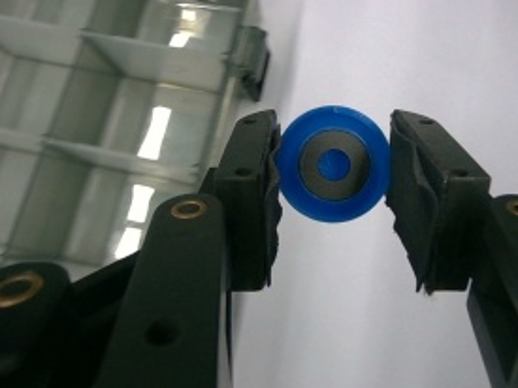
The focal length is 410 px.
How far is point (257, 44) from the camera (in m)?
0.182
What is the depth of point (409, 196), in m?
0.088
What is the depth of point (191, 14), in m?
0.217
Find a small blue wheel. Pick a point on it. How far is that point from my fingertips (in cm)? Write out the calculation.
Where the fingertips would meet: at (344, 185), depth ≈ 11.2 cm
Small blue wheel: at (332, 159), depth ≈ 9.2 cm
Forward = object depth − fingertip depth = 9.2 − 11.2 = -2.0 cm
Right of the fingertips ≈ -0.5 cm
Down from the fingertips ≈ -0.7 cm
Straight-line distance = √(forward² + right² + down²) = √((-2.0)² + (-0.5)² + (-0.7)²) = 2.2 cm
